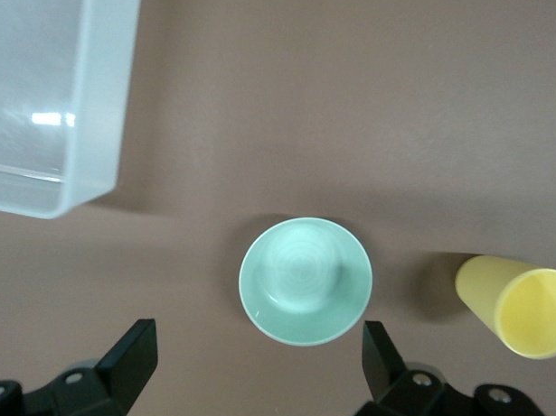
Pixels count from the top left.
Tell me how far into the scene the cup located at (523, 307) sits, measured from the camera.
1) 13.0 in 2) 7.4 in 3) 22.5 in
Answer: 1
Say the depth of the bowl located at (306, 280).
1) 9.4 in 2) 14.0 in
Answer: 2
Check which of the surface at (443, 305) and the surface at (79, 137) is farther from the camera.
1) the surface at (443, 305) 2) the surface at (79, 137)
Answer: 1
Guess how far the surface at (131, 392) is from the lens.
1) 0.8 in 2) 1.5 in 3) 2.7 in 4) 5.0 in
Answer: 4
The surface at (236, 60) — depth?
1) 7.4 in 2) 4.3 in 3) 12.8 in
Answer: 3
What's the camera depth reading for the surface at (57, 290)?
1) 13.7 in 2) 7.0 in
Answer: 1
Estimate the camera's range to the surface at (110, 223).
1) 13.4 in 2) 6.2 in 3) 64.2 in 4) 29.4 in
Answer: 1
